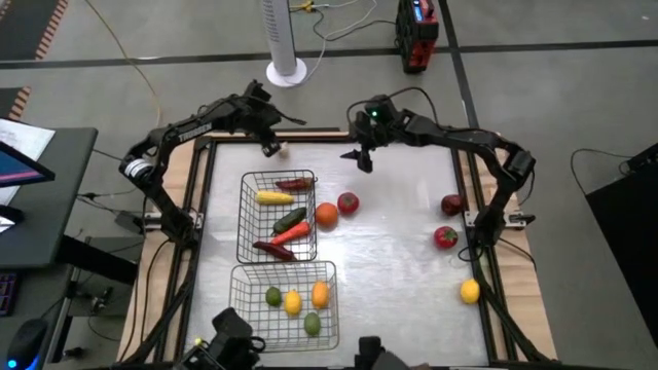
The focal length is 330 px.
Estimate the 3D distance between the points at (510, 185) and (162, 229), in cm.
92.5
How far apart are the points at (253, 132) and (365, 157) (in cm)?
33.0
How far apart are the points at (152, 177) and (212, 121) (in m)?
0.19
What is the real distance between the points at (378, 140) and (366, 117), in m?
0.11
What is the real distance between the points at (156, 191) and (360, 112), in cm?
57.8
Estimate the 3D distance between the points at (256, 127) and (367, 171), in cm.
34.0
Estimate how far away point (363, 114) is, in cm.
95.7
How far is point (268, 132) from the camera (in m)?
0.99
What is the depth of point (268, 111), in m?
0.96
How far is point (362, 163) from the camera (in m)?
0.90
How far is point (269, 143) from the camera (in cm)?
97.0
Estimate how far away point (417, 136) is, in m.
0.80
